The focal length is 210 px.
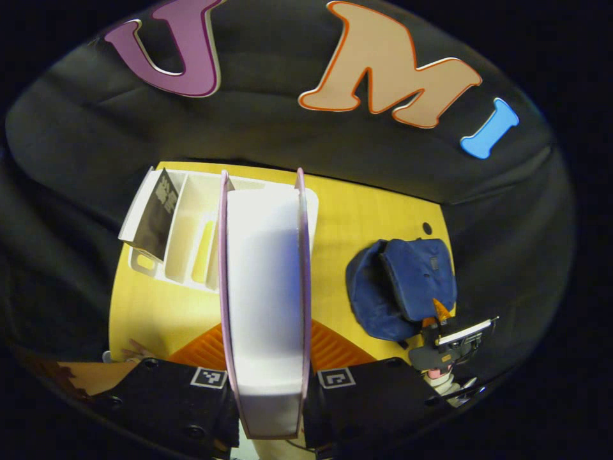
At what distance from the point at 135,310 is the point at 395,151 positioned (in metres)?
0.819

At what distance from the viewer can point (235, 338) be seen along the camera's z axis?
0.074 meters

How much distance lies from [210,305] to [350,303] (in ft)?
1.216

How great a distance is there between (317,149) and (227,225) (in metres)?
0.459

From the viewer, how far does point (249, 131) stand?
397 mm

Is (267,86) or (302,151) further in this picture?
(302,151)

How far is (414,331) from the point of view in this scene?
0.516 metres

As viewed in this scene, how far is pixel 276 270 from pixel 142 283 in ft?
1.713

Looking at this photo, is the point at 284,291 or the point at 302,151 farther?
the point at 302,151

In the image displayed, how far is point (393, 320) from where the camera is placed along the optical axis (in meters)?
0.517

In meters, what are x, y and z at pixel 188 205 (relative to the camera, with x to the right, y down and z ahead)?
(-0.252, -0.062, 0.386)

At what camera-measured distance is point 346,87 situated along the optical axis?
26.5 centimetres

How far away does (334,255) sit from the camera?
0.573 metres

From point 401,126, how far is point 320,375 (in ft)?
1.583

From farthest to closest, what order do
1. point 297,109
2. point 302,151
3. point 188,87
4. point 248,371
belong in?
point 302,151 > point 297,109 > point 188,87 > point 248,371

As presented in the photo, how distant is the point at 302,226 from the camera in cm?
8.8

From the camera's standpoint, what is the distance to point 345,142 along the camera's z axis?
443 mm

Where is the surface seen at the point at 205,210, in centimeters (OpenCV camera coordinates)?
(-25.5, -5.8, 47.1)

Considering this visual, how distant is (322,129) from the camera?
396 millimetres

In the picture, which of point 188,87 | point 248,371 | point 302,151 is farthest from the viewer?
point 302,151

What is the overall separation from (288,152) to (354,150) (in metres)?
0.170

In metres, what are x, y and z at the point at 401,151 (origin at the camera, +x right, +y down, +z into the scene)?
(0.256, -0.225, 0.455)

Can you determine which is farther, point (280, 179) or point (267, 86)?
point (280, 179)
